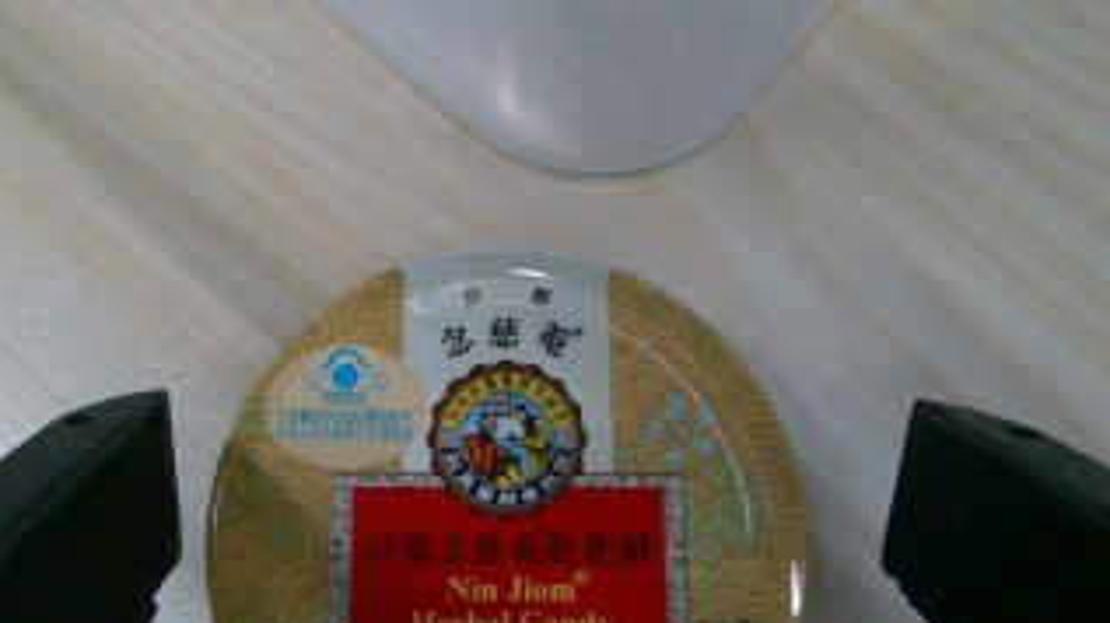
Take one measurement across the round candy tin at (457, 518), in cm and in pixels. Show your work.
Physical size ~ 6.9 cm
Edge pixels: (211, 518), (807, 518)
Apparent size = 807 - 211 = 596 px
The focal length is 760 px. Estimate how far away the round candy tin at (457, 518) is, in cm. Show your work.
Distance from the camera = focal length * physical size / apparent size = 760 * 6.9 / 596 = 8.8 cm
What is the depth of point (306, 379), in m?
0.091
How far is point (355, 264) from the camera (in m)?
0.118
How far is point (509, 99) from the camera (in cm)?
12.2
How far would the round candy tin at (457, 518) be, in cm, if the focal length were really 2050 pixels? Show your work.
Distance from the camera = focal length * physical size / apparent size = 2050 * 6.9 / 596 = 23.7 cm
